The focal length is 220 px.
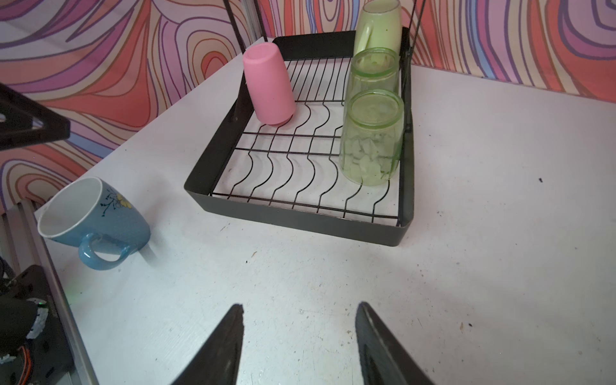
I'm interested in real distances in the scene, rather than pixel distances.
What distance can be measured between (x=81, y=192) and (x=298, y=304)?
12.91 inches

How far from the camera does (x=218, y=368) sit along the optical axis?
0.066 metres

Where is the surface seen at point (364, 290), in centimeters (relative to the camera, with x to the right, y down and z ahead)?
(8.1, 10.8, 25.3)

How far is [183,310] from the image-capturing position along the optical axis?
0.917 ft

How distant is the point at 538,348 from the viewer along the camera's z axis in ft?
0.659

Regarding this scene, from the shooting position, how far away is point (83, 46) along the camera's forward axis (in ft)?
1.463

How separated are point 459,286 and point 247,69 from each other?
389 millimetres

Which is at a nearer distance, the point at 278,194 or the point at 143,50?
the point at 278,194

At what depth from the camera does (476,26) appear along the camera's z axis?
39.4 cm

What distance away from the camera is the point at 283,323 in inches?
9.86

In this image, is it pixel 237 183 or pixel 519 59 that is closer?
pixel 237 183

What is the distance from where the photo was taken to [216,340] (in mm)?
72

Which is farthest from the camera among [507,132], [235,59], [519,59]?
[235,59]

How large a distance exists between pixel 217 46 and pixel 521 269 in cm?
80.2

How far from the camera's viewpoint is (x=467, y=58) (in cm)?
43.0

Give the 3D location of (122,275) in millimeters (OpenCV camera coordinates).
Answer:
(-259, 117, 323)

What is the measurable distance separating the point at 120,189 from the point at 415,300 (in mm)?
527

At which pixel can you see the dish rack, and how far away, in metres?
[300,226], 0.277 metres
